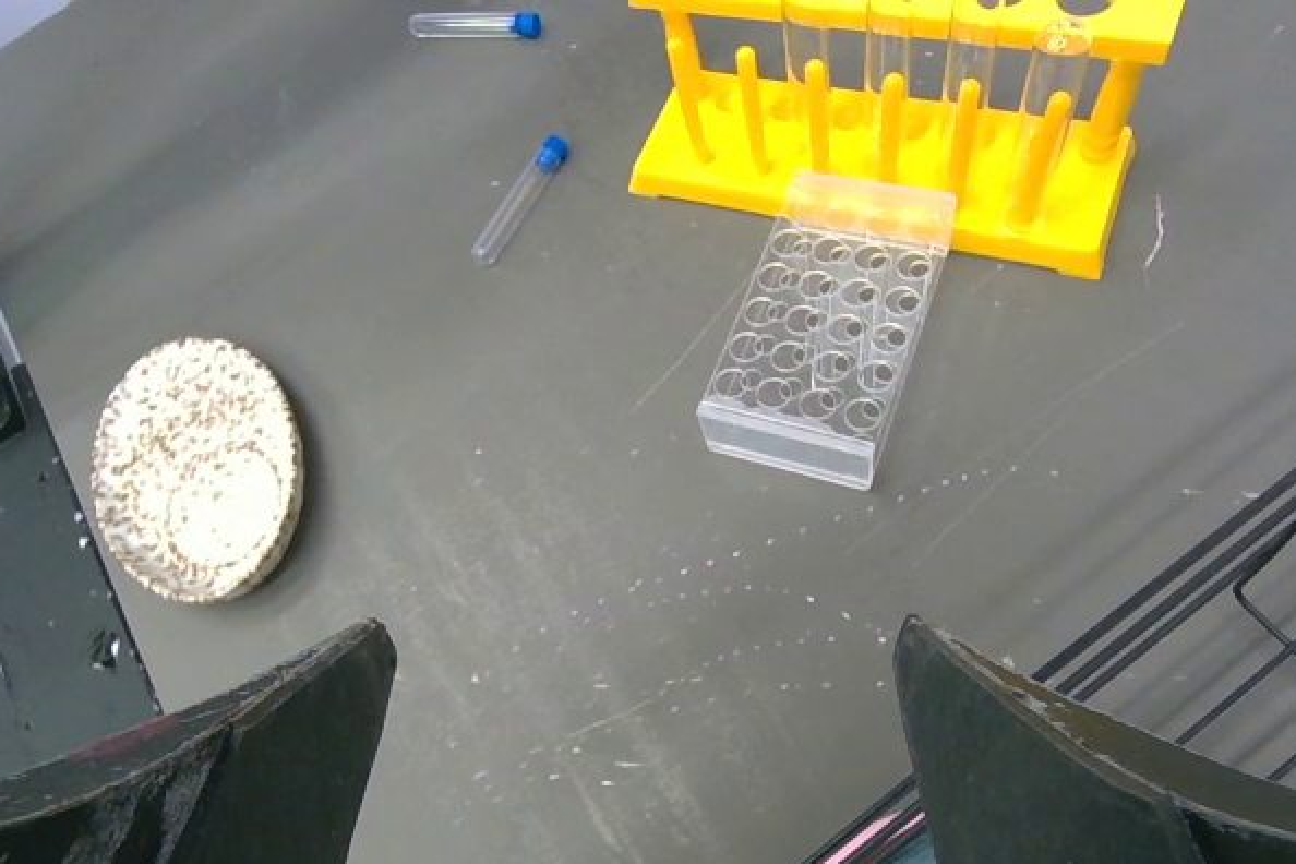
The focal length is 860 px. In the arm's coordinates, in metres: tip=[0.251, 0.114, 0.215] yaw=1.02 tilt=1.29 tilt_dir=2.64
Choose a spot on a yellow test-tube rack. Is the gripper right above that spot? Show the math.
Yellow test-tube rack: pixel (1035, 173)
Where the gripper would land: (740, 788)
Offset right in the picture ≈ 0.139 m
Offset up in the picture ≈ 0.240 m
Picture right, in the arm's axes = (cos(yaw), sin(yaw)) = (cos(1.02), sin(1.02)) = (0.523, 0.852)
Picture up, in the arm's axes = (-sin(yaw), cos(yaw)) = (-0.852, 0.523)
Move = offset right × picture right + offset up × picture up = 0.139 × (0.523, 0.852) + 0.240 × (-0.852, 0.523) = (-0.132, 0.244) m
New position = tip + move = (0.251, 0.114) + (-0.132, 0.244) = (0.119, 0.358) m
Distance to move = √((-0.132)² + 0.244²) = 0.277 m
Lined up (within 0.02 m)? 0.277 ≥ 0.02, so no
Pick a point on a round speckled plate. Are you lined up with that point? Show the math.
Round speckled plate: pixel (195, 457)
Where the gripper would land: (740, 788)
Offset right in the picture ≈ -0.279 m
Offset up in the picture ≈ 0.173 m
Picture right, in the arm's axes = (cos(yaw), sin(yaw)) = (cos(1.02), sin(1.02)) = (0.523, 0.852)
Picture up, in the arm's axes = (-sin(yaw), cos(yaw)) = (-0.852, 0.523)
Move = offset right × picture right + offset up × picture up = -0.279 × (0.523, 0.852) + 0.173 × (-0.852, 0.523) = (-0.293, -0.147) m
New position = tip + move = (0.251, 0.114) + (-0.293, -0.147) = (-0.042, -0.033) m
Distance to move = √((-0.293)² + (-0.147)²) = 0.328 m
Lined up (within 0.02 m)? 0.328 ≥ 0.02, so no
